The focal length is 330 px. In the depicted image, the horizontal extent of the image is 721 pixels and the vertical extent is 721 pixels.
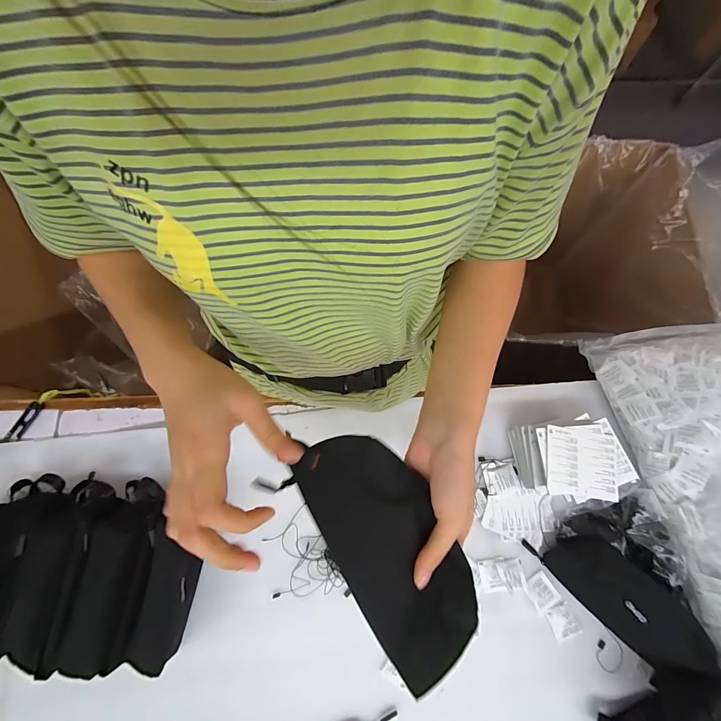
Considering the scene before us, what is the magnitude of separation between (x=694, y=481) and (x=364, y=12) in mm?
650

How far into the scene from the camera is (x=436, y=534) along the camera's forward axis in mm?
269

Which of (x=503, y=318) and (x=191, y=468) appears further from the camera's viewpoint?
(x=503, y=318)

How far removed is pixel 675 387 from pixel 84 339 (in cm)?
149.0

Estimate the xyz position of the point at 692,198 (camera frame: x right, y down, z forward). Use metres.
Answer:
(0.811, -0.397, 0.818)

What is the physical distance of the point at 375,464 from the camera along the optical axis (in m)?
0.276

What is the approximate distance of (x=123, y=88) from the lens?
16.6 cm

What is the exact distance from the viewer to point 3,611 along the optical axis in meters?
0.392

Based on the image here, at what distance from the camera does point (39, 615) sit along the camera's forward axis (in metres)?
0.393

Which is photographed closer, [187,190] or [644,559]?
[187,190]

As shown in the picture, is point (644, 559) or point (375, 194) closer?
point (375, 194)

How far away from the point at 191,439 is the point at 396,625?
0.689 ft

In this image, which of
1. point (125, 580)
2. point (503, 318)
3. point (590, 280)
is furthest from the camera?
point (590, 280)

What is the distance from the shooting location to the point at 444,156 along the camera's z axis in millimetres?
181

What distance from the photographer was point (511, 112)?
18.8 centimetres

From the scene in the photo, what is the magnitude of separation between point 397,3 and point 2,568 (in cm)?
65.5

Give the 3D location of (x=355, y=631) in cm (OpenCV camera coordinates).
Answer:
(-0.8, 38.4, 47.5)

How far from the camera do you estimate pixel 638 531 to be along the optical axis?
469mm

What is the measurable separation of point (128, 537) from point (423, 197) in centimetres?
51.6

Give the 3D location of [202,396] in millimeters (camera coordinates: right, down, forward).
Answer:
(-112, 25, 237)

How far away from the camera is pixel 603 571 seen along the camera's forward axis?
464 mm

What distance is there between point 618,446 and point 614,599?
203 mm

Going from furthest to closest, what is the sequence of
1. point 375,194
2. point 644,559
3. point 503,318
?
point 644,559 > point 503,318 > point 375,194
